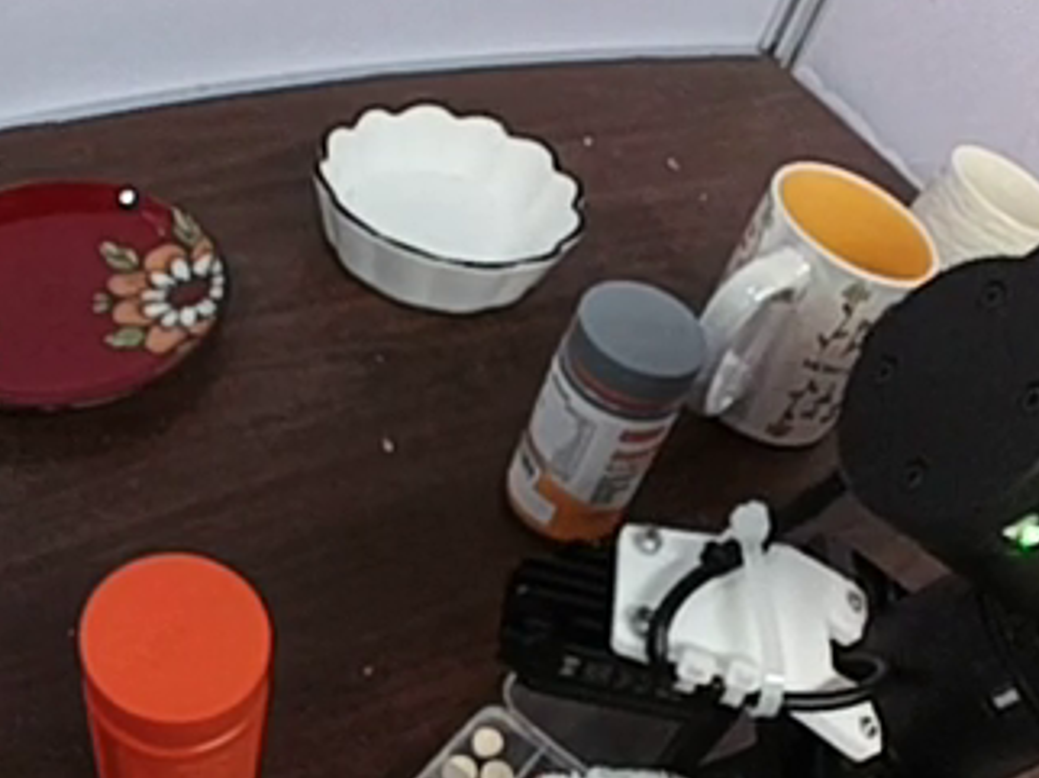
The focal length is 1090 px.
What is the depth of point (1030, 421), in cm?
17.1
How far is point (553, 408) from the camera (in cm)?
41.9
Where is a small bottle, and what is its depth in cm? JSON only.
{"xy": [634, 350], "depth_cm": 39.0}
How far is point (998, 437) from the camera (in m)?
0.176
